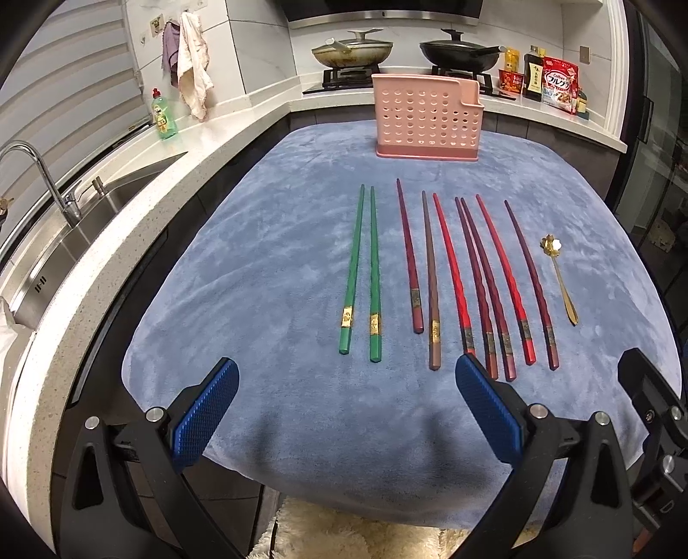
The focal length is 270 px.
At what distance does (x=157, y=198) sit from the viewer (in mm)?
313

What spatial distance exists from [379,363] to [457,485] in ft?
0.35

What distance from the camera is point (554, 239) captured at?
237mm

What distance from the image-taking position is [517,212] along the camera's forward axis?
0.29 meters

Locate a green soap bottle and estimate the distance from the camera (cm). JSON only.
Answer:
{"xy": [164, 116], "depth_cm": 67.5}

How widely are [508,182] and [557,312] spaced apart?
0.24m

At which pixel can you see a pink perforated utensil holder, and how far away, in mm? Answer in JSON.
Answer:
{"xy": [426, 116], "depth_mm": 349}

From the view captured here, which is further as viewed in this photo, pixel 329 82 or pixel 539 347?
pixel 329 82

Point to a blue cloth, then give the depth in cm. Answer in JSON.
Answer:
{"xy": [280, 241], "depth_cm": 28.8}

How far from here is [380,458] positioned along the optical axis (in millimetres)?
142

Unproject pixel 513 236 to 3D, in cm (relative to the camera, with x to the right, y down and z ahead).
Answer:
(19.6, -4.9, 26.1)

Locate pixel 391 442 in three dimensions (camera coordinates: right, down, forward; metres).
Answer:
(0.030, 0.107, 0.148)

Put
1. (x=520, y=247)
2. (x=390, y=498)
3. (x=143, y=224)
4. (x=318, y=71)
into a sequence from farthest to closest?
(x=318, y=71) → (x=143, y=224) → (x=520, y=247) → (x=390, y=498)

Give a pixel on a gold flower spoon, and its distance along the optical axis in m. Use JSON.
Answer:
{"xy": [559, 275], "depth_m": 0.217}

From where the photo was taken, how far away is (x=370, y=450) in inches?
5.74

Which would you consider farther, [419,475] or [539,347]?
[539,347]

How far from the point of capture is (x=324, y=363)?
191 millimetres

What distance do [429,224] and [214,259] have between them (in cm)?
25.0

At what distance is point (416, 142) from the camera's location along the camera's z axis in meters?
0.39

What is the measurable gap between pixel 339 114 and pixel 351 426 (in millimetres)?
832

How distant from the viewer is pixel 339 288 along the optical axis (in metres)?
0.24

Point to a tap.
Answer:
[51, 185]
